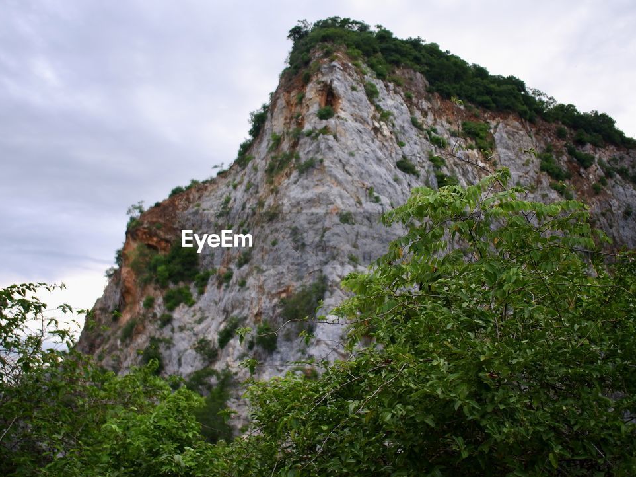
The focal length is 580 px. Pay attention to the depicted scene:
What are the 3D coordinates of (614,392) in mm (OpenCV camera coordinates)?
(2459, 1276, 4936)

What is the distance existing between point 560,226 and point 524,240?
2.06 feet

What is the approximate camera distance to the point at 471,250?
18.6ft

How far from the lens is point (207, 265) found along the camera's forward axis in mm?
31330

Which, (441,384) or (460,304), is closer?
(441,384)

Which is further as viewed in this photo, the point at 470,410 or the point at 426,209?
the point at 426,209

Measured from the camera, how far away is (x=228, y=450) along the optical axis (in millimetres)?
6767

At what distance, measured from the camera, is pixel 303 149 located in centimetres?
2843

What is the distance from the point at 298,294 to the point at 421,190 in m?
18.2

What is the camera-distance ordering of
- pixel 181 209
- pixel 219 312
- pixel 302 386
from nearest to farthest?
pixel 302 386
pixel 219 312
pixel 181 209

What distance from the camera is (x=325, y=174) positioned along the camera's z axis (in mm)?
26748

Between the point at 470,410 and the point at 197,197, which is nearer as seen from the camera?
the point at 470,410

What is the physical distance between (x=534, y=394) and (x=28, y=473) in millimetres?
5056

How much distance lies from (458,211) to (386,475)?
2.21 meters

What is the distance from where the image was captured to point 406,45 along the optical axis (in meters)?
40.7

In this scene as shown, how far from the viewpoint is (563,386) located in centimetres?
459

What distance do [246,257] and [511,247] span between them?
75.8 feet

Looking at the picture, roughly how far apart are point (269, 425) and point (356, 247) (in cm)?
1915

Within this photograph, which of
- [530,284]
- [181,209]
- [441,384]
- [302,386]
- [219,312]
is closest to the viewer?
[441,384]

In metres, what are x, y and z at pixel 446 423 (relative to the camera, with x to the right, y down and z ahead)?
(0.86, 1.24, 3.94)

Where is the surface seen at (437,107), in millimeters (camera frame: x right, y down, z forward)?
(7496, -8252, 36857)

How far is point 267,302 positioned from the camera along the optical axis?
2449 cm

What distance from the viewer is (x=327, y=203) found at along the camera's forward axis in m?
25.9
